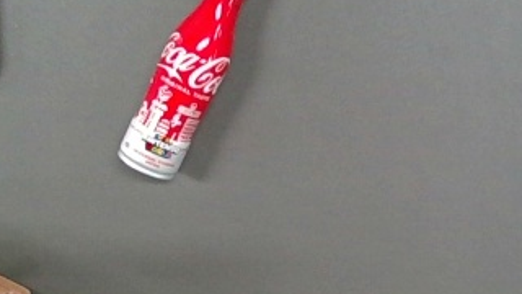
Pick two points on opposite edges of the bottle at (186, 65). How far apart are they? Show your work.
True size ≈ 5.1 cm
Opposite edges: (162, 53), (221, 82)
Size in the image = √((221 − 162)² + (82 − 53)²) = 66 px
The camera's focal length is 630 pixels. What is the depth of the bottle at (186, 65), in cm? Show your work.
Depth = focal length × true size ÷ size in the image = 630 × 5.1 ÷ 66 = 48.7 cm
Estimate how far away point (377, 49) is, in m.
0.537
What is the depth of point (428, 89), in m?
0.541
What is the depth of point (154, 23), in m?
0.543
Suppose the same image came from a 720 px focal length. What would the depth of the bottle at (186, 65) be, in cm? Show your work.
Depth = focal length × true size ÷ size in the image = 720 × 5.1 ÷ 66 = 55.6 cm
